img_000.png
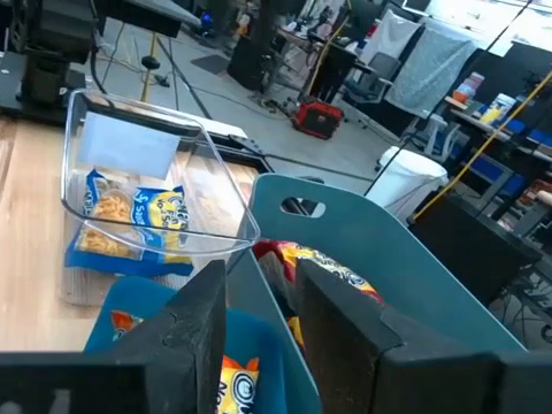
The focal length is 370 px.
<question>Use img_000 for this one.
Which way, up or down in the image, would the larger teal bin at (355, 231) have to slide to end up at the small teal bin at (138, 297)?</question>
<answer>Down.</answer>
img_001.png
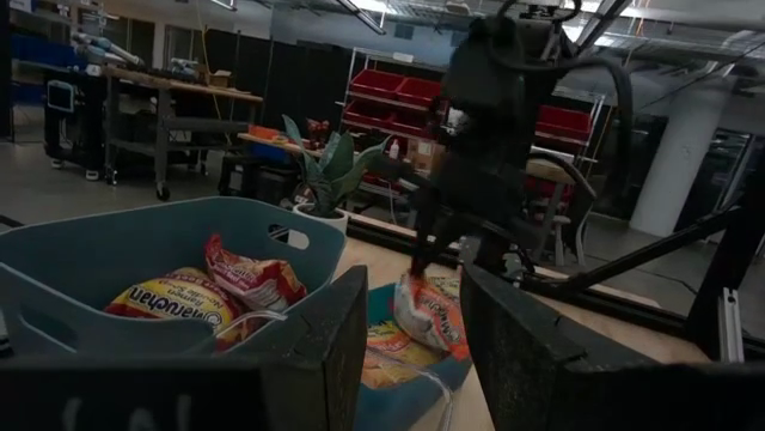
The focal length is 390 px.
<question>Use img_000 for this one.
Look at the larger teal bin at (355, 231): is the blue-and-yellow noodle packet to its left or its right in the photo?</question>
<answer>Left.</answer>
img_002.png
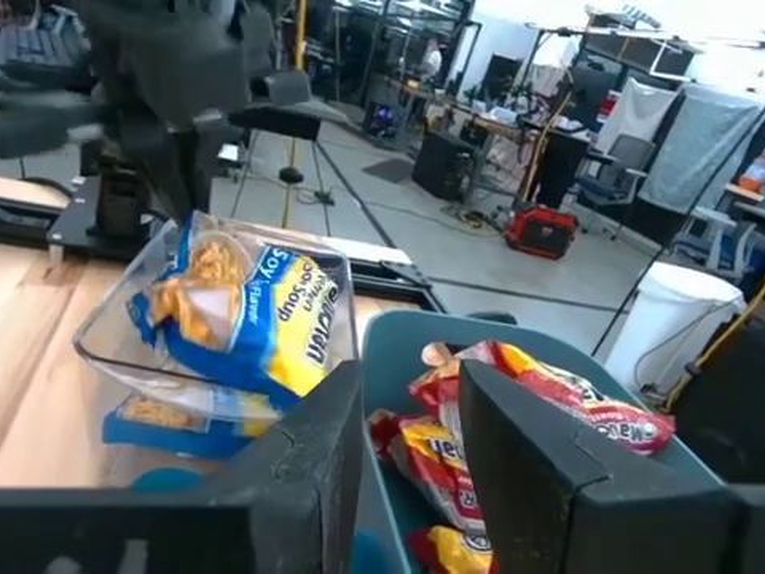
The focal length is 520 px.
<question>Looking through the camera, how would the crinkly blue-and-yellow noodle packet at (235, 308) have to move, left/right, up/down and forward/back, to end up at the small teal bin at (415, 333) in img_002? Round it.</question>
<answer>Right by 11 centimeters / down by 2 centimeters / forward by 8 centimeters.</answer>
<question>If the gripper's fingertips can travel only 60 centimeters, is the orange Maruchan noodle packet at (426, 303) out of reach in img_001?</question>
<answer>No.</answer>
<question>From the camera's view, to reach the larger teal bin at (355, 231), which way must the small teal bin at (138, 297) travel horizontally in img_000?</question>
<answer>Right.</answer>
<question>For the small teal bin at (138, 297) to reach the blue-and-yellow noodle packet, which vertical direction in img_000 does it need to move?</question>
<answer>Up.</answer>
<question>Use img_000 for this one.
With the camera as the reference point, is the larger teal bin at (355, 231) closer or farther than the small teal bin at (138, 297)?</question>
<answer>Farther.</answer>
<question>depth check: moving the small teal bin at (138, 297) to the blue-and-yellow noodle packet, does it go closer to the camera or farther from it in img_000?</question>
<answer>Farther.</answer>
